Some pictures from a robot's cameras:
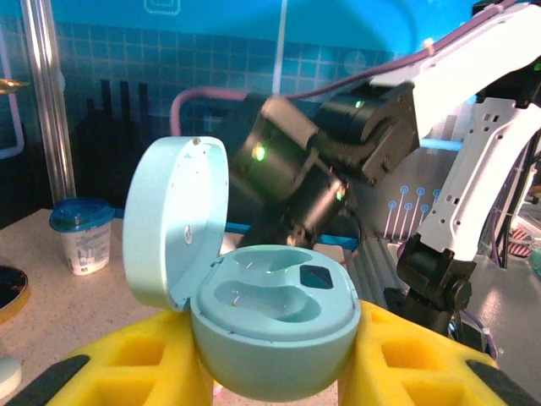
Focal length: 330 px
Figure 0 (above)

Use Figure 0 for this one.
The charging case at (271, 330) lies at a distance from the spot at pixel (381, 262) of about 66 cm.
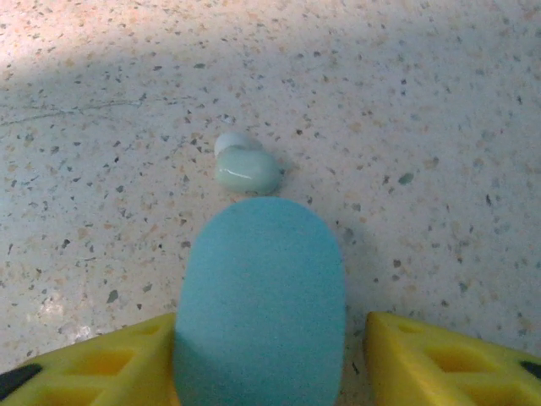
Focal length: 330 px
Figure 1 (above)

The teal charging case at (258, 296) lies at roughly 8 cm from the camera.
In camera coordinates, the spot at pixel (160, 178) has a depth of 12 cm.
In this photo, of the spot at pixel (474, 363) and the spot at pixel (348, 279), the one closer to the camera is the spot at pixel (474, 363).
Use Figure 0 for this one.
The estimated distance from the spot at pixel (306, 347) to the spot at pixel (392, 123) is 23 cm.
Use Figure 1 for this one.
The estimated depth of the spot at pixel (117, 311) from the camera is 11 cm.
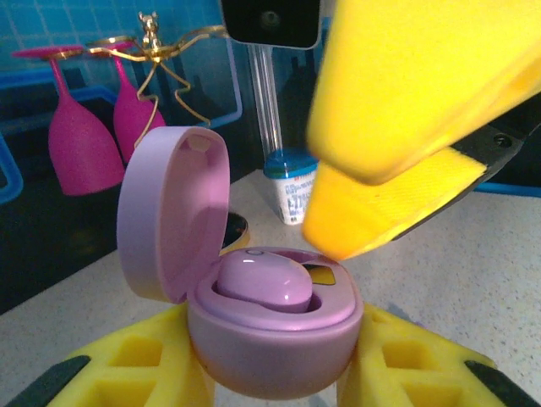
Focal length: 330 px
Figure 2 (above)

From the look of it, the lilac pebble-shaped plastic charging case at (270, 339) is 6 cm from the camera.
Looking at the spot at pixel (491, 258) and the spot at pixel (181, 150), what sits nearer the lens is the spot at pixel (181, 150).
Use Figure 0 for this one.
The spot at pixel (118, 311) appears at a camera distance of 48 cm.
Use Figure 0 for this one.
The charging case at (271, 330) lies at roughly 6 cm from the camera.
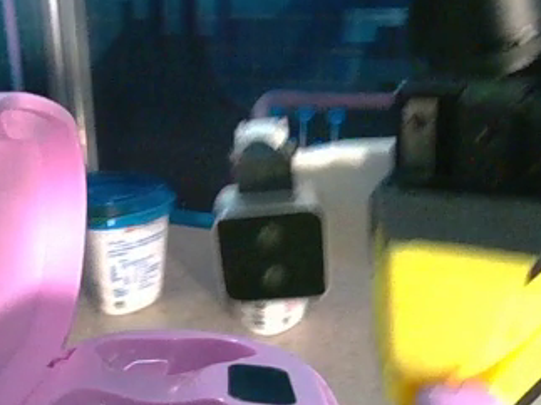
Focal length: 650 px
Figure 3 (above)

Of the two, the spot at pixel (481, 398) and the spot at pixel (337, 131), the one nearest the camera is the spot at pixel (481, 398).
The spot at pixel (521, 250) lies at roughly 17 cm from the camera.
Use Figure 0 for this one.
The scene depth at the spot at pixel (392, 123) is 25 cm.
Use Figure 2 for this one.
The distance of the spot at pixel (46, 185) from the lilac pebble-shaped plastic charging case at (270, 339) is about 53 cm.
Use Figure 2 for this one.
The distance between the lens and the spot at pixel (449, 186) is 10 cm.
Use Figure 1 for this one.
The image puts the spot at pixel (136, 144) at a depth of 13 cm.
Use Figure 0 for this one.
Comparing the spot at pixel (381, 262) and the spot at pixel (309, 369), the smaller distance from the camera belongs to the spot at pixel (309, 369).
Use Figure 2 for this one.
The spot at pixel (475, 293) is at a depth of 36 cm.
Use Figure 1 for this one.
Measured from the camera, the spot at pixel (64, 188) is 12 cm away.
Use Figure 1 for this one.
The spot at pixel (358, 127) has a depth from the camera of 12 cm.
